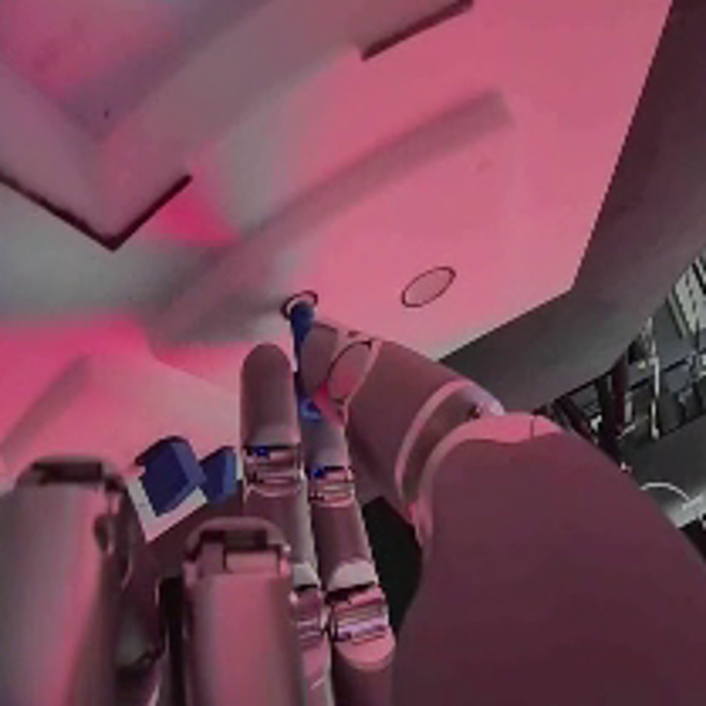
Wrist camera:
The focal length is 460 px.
**Question:** Of point 197,221 and point 474,261, which has the smaller depth?
**Answer:** point 197,221

**Question:** Of point 545,285 and point 133,467, which has the smaller depth?
**Answer:** point 133,467

**Question:** Of point 255,146 and point 173,420, which has the smaller depth?
**Answer:** point 255,146

**Question:** Checking: how far is point 704,136 from my camera right now, in mm?
**Answer:** 156 millimeters

**Question:** So how far is point 545,285 from point 474,261, in mm?
**Answer:** 78 millimeters

